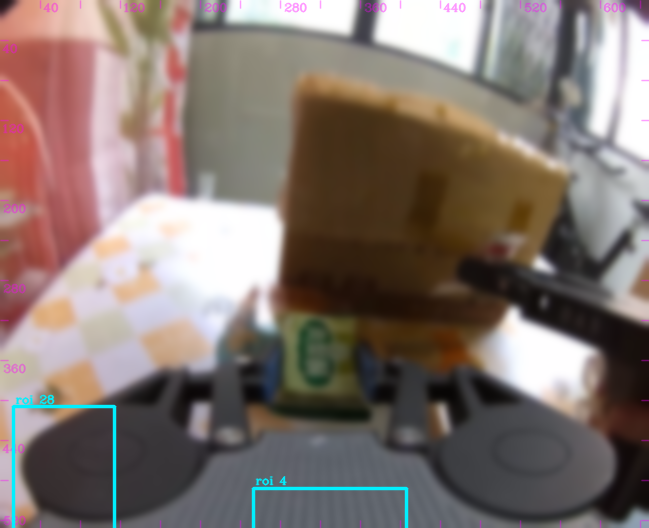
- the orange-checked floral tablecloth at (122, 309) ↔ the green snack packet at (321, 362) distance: 9.8 in
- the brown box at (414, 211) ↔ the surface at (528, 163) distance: 5.1 in
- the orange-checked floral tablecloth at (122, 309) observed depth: 10.6 in
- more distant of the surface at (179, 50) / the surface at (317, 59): The surface at (317, 59)
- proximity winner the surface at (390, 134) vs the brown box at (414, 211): The surface at (390, 134)
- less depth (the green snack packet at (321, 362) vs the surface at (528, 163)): The green snack packet at (321, 362)
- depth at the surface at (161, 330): 10.3 in
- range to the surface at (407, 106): 8.0 in
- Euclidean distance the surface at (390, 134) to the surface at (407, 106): 1.1 in
